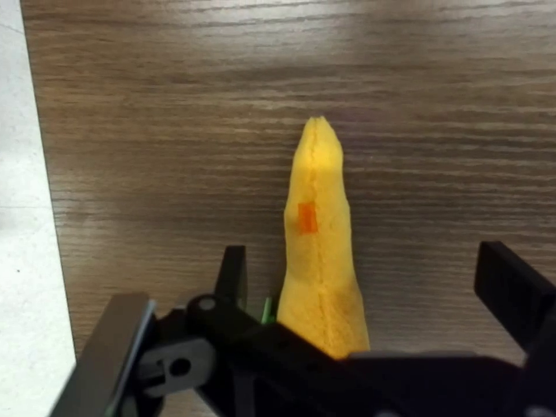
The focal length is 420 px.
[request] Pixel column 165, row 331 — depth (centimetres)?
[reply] 11.3 cm
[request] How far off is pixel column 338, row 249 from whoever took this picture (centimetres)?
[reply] 17.4 cm
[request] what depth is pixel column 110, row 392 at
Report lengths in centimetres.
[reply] 8.4 cm
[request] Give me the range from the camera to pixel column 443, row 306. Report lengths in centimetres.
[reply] 20.5 cm
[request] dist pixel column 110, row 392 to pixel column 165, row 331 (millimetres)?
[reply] 30 mm
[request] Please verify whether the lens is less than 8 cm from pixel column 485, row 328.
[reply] no
